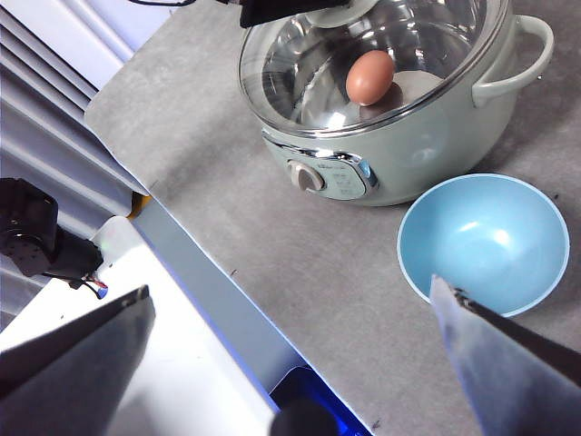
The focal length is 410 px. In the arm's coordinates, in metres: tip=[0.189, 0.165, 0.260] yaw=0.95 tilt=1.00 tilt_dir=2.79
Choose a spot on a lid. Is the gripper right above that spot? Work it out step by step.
Lid: pixel (297, 58)
Spot straight below the gripper: (411, 407)
Error right in the image ≈ -0.060 m
Error up in the image ≈ 0.336 m
Image right, in the arm's axes = (cos(yaw), sin(yaw)) = (cos(0.95), sin(0.95)) = (0.582, 0.813)
Image up, in the arm's axes = (-sin(yaw), cos(yaw)) = (-0.813, 0.582)
Move = error right × image right + error up × image up = -0.060 × (0.582, 0.813) + 0.336 × (-0.813, 0.582) = (-0.308, 0.147) m
Target = tip + move = (0.189, 0.165) + (-0.308, 0.147) = (-0.119, 0.312) m
Length of the move = √((-0.308)² + 0.147²) = 0.341 m
Lined up (within 0.02 m)? 0.341 ≥ 0.02, so no
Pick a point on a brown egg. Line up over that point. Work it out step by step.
Brown egg: pixel (369, 76)
Spot straight below the gripper: (411, 407)
Error right in the image ≈ 0.014 m, after correcting for the viewing angle (in raw pixels, the point is left of the landing spot)
Error up in the image ≈ 0.278 m
Image right, in the arm's axes = (cos(yaw), sin(yaw)) = (cos(0.95), sin(0.95)) = (0.582, 0.813)
Image up, in the arm's axes = (-sin(yaw), cos(yaw)) = (-0.813, 0.582)
Move = error right × image right + error up × image up = 0.014 × (0.582, 0.813) + 0.278 × (-0.813, 0.582) = (-0.218, 0.173) m
Target = tip + move = (0.189, 0.165) + (-0.218, 0.173) = (-0.029, 0.338) m
Length of the move = √((-0.218)² + 0.173²) = 0.278 m
Lined up already (within 0.02 m)? 0.278 ≥ 0.02, so no
